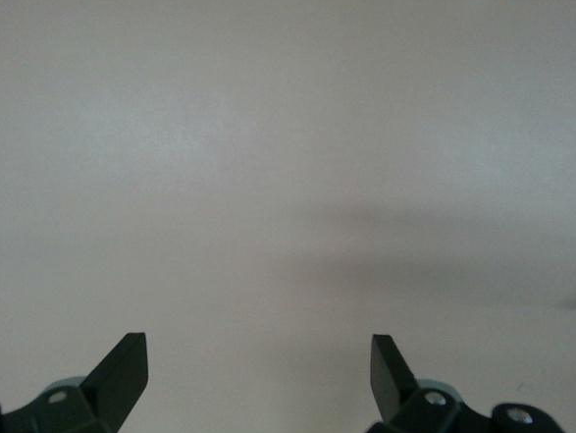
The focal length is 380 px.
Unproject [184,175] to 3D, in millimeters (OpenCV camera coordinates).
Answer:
(-165, -66, 606)

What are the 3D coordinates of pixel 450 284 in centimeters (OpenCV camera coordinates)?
(27.1, 11.3, 63.6)

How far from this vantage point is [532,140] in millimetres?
609

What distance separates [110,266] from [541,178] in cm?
71.8

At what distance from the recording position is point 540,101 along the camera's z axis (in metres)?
0.602

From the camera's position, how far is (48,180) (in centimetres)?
60.3

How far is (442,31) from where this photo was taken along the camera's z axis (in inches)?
23.09

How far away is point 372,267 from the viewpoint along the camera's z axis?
63.0 centimetres

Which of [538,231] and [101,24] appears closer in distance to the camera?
[101,24]

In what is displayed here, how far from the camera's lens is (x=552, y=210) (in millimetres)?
623

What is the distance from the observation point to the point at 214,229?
618 mm

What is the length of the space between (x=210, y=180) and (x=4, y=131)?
0.337m

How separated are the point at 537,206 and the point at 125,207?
0.671 m

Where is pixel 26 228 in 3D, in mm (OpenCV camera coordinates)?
(-430, 19, 612)

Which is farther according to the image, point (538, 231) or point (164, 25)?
point (538, 231)

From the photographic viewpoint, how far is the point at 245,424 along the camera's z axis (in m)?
0.660

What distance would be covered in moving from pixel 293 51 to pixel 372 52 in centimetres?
12.2

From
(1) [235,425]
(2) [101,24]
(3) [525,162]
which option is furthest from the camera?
(1) [235,425]

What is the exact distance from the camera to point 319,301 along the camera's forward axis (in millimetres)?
636

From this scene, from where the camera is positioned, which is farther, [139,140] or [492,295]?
[492,295]

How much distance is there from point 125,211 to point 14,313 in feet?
0.857

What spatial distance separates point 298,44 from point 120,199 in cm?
37.5

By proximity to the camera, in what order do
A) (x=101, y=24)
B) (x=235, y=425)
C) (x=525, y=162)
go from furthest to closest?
(x=235, y=425), (x=525, y=162), (x=101, y=24)
